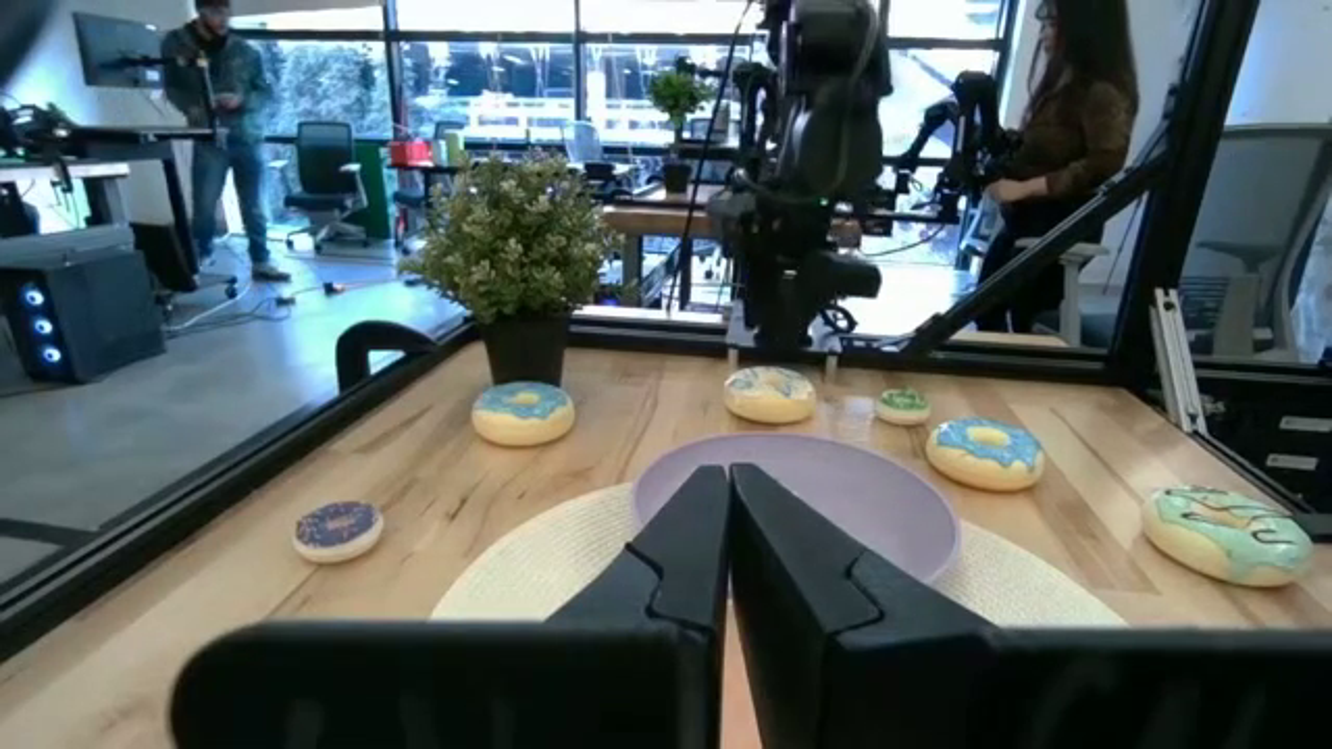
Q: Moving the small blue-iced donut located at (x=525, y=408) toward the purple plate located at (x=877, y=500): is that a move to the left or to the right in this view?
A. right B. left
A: A
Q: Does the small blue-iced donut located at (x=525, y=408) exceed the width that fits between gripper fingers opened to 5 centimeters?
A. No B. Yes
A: B
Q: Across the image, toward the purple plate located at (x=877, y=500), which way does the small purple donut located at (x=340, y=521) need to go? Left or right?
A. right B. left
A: A
